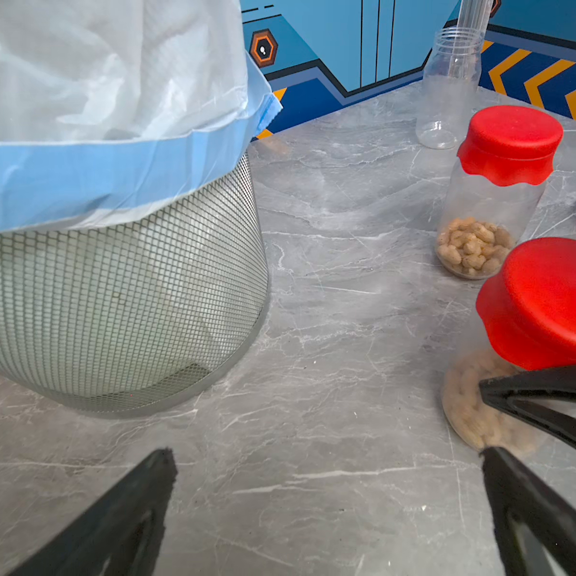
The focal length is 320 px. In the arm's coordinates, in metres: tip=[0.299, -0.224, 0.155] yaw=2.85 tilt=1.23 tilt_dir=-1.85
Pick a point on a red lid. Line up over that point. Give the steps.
Red lid: at (566, 306)
Spot straight below the gripper: (337, 540)
Gap right in the image ≈ 0.104 m
Gap up in the image ≈ 0.061 m
Image right, in the arm's axes = (cos(yaw), sin(yaw)) = (cos(2.85), sin(2.85)) = (-0.958, 0.287)
Image up, in the arm's axes = (-sin(yaw), cos(yaw)) = (-0.287, -0.958)
Move = gap right · image right + gap up · image up = 0.104 · (-0.958, 0.287) + 0.061 · (-0.287, -0.958) = (-0.117, -0.029) m
Target = tip + move = (0.299, -0.224) + (-0.117, -0.029) = (0.182, -0.253) m
Distance to move = √((-0.117)² + (-0.029)²) = 0.121 m
Lined up to begin with (within 0.02 m)? 0.121 ≥ 0.02, so no
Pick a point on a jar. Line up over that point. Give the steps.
Jar: at (502, 171)
Spot straight below the gripper: (337, 540)
Gap right in the image ≈ 0.127 m
Gap up in the image ≈ 0.195 m
Image right, in the arm's axes = (cos(yaw), sin(yaw)) = (cos(2.85), sin(2.85)) = (-0.958, 0.287)
Image up, in the arm's axes = (-sin(yaw), cos(yaw)) = (-0.287, -0.958)
Move = gap right · image right + gap up · image up = 0.127 · (-0.958, 0.287) + 0.195 · (-0.287, -0.958) = (-0.178, -0.150) m
Target = tip + move = (0.299, -0.224) + (-0.178, -0.150) = (0.121, -0.374) m
Distance to move = √((-0.178)² + (-0.150)²) = 0.233 m
Lined up to begin with (within 0.02 m)? 0.233 ≥ 0.02, so no
